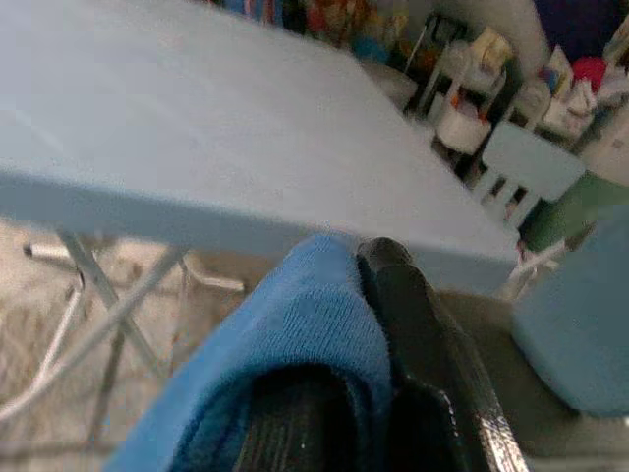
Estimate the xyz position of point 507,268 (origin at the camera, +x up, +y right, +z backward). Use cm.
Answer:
(-3.4, 17.7, -36.2)

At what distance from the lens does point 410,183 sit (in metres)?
0.425

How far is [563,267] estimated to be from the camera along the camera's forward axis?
2.822ft

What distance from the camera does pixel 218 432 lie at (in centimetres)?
5.7

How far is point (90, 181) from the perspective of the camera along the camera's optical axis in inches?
10.03

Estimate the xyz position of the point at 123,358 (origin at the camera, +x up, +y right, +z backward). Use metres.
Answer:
(-0.293, -0.441, -0.915)

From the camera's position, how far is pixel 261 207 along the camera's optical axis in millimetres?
293

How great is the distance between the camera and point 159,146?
0.316m

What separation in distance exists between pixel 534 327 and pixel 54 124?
2.928 ft

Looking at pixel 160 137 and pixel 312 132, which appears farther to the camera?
pixel 312 132

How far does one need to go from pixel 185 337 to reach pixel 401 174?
2.598 ft

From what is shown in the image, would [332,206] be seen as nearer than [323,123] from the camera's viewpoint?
Yes

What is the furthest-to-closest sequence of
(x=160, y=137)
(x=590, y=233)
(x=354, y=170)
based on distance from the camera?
1. (x=590, y=233)
2. (x=354, y=170)
3. (x=160, y=137)

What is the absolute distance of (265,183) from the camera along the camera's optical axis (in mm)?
324

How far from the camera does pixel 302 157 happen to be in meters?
0.386

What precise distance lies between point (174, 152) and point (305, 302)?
0.285m

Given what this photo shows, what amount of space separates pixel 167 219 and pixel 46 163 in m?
0.081

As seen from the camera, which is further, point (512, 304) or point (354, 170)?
point (512, 304)

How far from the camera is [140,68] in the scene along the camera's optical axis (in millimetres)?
434

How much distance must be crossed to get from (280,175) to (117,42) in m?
0.306

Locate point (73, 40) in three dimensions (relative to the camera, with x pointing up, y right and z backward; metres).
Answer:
(0.208, -0.264, -0.434)

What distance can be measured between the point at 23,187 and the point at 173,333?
32.80 inches

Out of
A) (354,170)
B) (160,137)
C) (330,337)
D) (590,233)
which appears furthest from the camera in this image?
(590,233)
